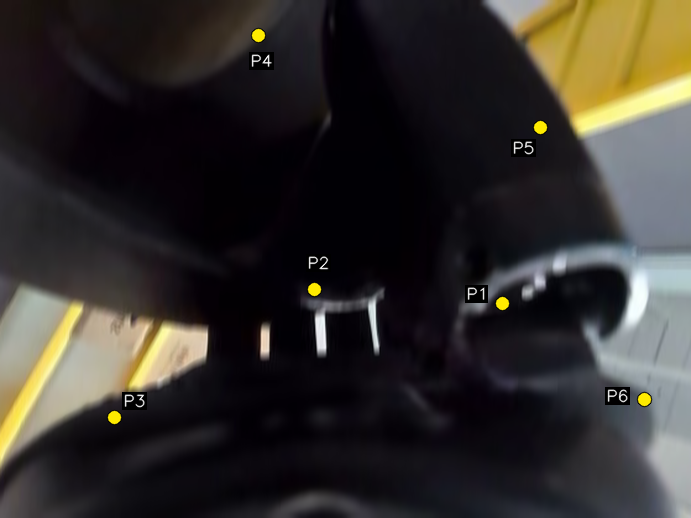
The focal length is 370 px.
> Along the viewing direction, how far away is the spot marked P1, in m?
About 0.059 metres.
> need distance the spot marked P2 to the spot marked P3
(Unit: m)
About 0.038 metres.
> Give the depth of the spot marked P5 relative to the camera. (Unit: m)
About 0.060 metres.
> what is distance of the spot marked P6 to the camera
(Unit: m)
About 0.060 metres.
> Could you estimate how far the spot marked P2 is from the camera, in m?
About 0.072 metres.
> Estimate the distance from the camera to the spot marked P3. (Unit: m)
About 0.061 metres.
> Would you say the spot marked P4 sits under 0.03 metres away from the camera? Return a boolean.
False
